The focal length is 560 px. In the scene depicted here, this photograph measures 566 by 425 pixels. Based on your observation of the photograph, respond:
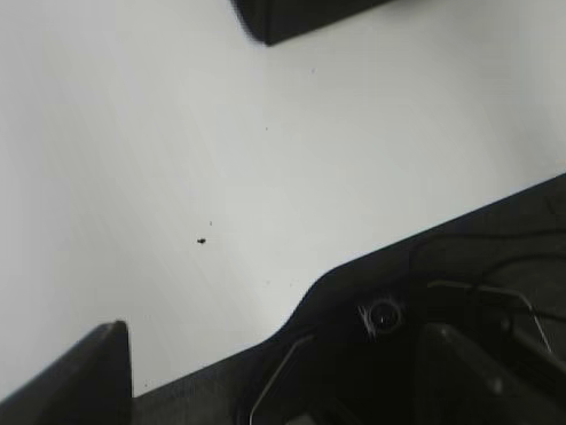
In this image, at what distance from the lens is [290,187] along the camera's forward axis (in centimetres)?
36.6

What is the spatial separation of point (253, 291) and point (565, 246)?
1142 millimetres

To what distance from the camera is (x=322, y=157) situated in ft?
1.221

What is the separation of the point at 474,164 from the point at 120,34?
0.251 meters

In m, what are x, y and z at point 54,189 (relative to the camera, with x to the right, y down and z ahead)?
(-0.137, -0.014, 0.334)

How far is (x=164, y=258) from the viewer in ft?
1.133

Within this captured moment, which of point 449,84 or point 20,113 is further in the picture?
point 449,84

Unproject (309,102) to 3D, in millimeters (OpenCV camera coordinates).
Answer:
(18, -73, 374)

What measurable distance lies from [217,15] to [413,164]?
6.41 inches

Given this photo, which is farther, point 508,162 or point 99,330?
point 508,162

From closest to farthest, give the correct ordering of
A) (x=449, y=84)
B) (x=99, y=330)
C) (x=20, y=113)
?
(x=99, y=330) < (x=20, y=113) < (x=449, y=84)

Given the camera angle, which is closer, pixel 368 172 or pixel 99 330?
pixel 99 330

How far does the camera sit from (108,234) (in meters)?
0.339

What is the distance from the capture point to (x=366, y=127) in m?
0.380

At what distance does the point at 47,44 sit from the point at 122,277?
0.150 m

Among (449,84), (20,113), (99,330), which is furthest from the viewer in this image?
(449,84)

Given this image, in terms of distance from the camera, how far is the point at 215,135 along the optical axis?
35.9 cm

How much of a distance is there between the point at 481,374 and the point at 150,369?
281mm

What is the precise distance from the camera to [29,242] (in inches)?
12.96

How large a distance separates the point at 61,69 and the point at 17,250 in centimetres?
11.3

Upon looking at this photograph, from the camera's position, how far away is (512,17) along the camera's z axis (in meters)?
0.412

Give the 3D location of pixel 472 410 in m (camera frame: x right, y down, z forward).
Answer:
(0.030, 0.032, 0.093)

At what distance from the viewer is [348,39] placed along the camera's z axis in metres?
0.385
